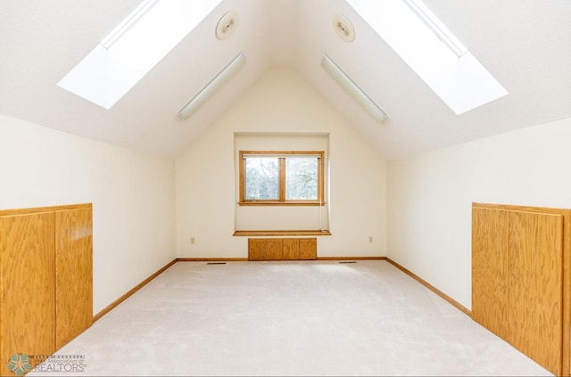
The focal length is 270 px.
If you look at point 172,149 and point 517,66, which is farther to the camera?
point 172,149

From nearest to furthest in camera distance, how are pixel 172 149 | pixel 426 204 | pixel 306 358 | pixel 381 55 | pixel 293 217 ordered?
pixel 306 358, pixel 381 55, pixel 426 204, pixel 172 149, pixel 293 217

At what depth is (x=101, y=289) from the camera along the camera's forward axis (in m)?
2.61

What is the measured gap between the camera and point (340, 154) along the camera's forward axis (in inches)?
184

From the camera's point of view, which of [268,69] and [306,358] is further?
[268,69]

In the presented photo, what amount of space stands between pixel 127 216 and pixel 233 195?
70.2 inches

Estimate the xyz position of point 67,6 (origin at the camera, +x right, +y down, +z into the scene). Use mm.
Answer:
(-1188, -991, 1493)

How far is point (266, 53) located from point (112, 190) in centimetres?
275

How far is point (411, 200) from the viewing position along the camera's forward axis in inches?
150

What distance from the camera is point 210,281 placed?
3.61m

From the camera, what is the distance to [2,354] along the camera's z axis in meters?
1.61

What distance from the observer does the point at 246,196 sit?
16.3 ft

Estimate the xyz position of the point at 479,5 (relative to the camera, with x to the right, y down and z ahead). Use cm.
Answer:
(114, -107, 161)

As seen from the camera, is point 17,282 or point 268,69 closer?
point 17,282

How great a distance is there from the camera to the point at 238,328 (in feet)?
7.75

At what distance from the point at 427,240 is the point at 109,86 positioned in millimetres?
3738

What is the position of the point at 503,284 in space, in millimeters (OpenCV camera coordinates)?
(1737, 767, 2184)

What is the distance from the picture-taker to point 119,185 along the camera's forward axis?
296cm

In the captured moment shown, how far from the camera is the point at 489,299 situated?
2326mm

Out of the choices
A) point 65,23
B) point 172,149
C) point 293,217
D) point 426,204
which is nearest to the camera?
point 65,23

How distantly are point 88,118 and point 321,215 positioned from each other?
3.66 m

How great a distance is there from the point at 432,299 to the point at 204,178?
365 centimetres

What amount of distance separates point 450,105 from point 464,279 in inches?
65.7
